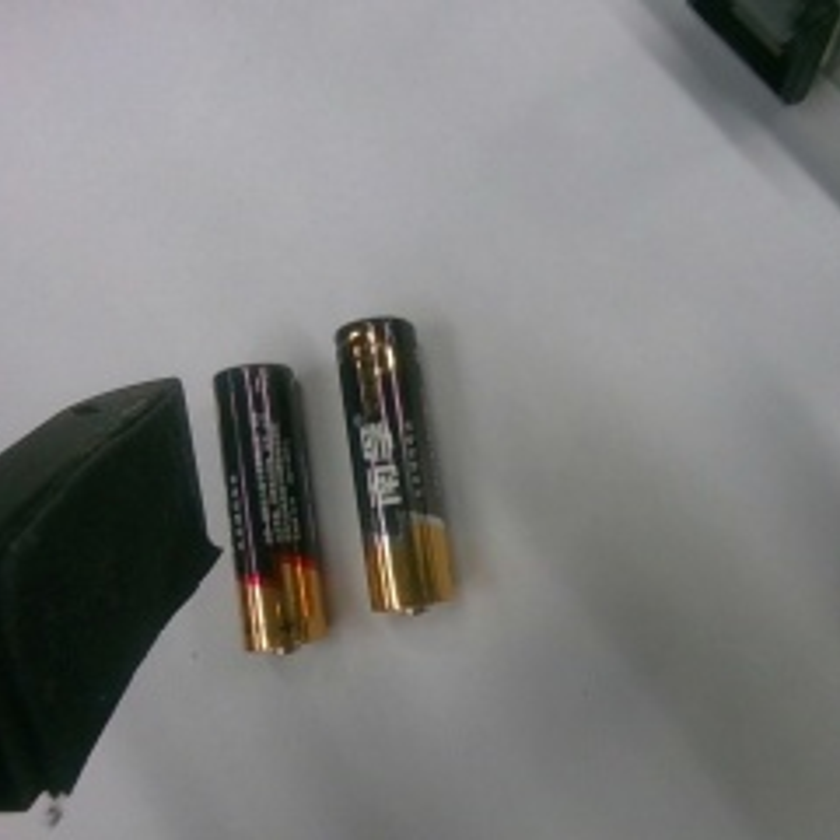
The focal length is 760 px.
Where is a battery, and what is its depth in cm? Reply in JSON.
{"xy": [260, 411], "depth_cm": 13.2}
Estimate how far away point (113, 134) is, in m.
0.158
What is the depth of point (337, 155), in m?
0.147
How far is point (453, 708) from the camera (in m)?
0.132
